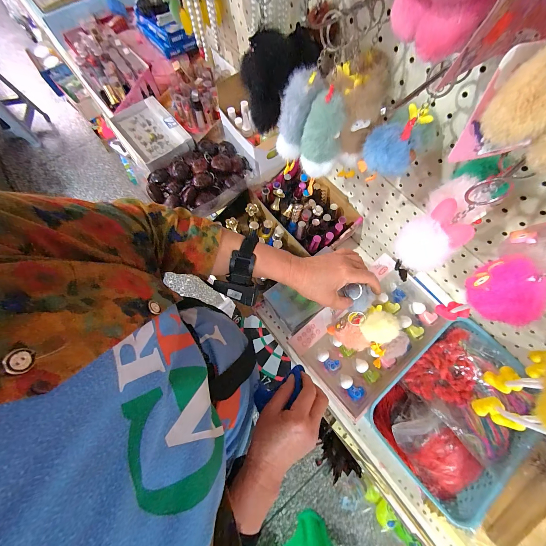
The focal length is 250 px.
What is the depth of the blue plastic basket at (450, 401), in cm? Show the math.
Endpoints: (520, 362), (412, 478)
True span ≈ 27.8 cm
Apparent span = √((520 − 412)² + (478 − 362)²) = 158 px
Distance from the camera = focal length × true span / apparent span = 250 × 27.8 / 158 = 44.0 cm
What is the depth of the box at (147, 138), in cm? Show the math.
Endpoints: (132, 105), (170, 162)
True span ≈ 16.2 cm
Apparent span = √((170 − 132)² + (162 − 105)²) = 69 px
Distance from the camera = focal length × true span / apparent span = 250 × 16.2 / 69 = 58.7 cm
